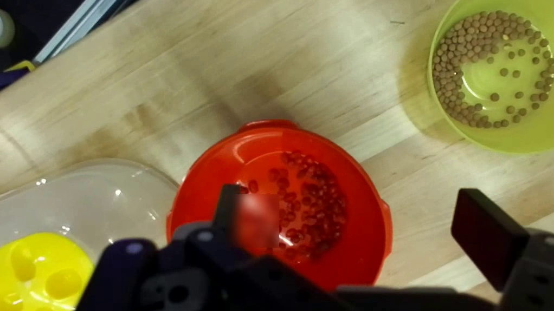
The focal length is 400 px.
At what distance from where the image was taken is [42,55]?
0.405 m

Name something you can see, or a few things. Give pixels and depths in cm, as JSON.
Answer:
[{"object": "orange bowl", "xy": [364, 225], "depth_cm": 28.4}]

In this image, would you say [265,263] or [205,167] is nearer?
[265,263]

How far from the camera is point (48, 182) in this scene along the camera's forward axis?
0.336m

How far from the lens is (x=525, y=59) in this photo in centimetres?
29.5

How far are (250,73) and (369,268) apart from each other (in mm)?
173

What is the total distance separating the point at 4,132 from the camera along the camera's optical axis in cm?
34.6

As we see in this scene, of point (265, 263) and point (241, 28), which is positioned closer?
point (265, 263)

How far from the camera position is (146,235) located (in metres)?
0.341

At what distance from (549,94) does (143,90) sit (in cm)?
31.5

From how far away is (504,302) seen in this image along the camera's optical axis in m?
0.083

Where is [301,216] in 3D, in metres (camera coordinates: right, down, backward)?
(0.020, 0.050, -0.324)

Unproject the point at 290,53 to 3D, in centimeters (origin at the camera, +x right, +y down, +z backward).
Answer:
(1.1, -8.1, -31.6)

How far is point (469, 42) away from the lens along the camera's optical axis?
297 mm

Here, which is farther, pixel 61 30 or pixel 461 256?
pixel 61 30

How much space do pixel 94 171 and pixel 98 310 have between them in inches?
10.92

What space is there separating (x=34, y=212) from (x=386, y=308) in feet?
1.106

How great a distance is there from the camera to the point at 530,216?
1.020ft
